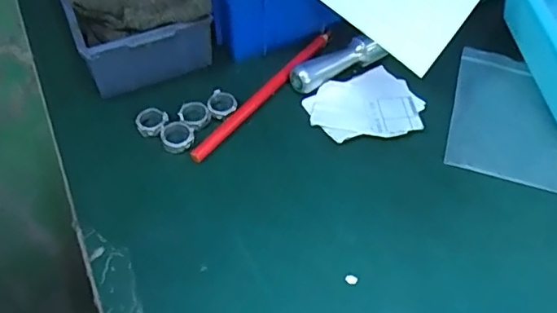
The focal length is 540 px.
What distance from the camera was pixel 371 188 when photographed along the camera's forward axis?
360 mm

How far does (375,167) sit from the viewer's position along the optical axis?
37.0 centimetres

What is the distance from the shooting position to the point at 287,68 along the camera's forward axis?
0.408m

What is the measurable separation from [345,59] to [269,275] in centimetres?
17.8

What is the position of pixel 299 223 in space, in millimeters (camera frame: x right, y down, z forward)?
(13, 43, 345)

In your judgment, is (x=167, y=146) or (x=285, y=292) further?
(x=167, y=146)

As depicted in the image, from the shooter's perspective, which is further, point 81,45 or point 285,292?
point 81,45

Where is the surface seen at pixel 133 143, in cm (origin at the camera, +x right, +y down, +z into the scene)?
(-10.1, -0.9, 37.1)

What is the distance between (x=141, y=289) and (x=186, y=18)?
180 mm

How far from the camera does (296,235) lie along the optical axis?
0.341m

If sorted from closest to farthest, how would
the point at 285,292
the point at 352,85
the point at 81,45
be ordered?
the point at 285,292 < the point at 81,45 < the point at 352,85

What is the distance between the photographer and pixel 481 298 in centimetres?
31.4

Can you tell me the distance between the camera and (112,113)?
14.99 inches

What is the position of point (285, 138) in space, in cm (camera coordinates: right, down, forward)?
(0.5, -1.2, 38.2)

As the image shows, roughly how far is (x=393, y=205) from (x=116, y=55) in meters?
0.212

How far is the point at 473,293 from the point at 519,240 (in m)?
0.052

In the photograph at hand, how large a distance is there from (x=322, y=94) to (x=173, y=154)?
121 mm

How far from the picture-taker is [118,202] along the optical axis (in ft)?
1.138

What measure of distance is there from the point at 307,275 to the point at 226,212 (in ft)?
0.220

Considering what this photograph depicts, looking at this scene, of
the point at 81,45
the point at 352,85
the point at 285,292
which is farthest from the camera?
the point at 352,85

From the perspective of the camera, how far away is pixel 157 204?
34.7 centimetres

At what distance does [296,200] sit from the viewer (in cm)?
35.5
